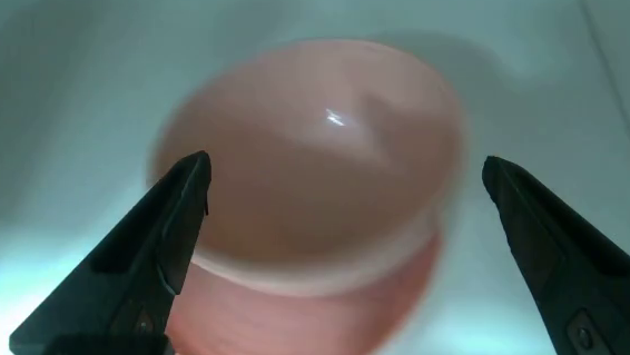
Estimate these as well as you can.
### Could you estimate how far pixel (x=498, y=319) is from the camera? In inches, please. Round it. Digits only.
6

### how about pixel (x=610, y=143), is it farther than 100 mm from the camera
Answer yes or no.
Yes

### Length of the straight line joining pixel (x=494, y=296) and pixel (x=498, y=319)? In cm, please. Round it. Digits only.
1

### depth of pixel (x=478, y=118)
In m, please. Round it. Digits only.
0.25

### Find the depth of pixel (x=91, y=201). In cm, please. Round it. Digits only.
28

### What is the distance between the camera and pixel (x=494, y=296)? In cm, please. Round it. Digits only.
17

